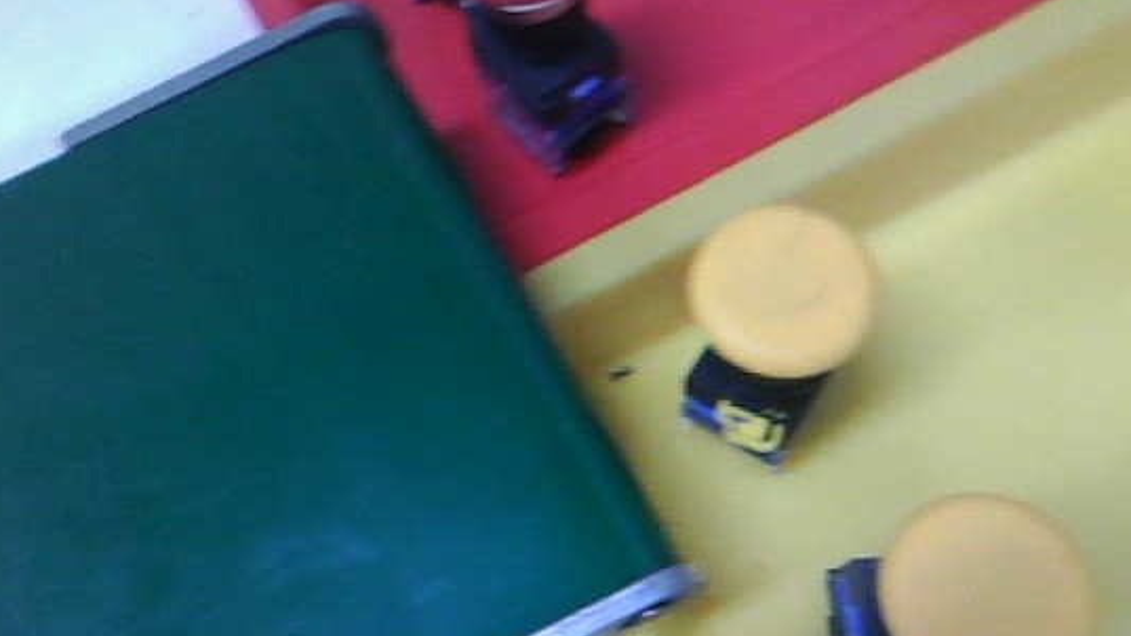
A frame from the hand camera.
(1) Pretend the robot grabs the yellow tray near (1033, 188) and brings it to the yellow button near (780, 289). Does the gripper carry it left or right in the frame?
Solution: left
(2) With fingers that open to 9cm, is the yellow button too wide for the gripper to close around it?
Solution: No.
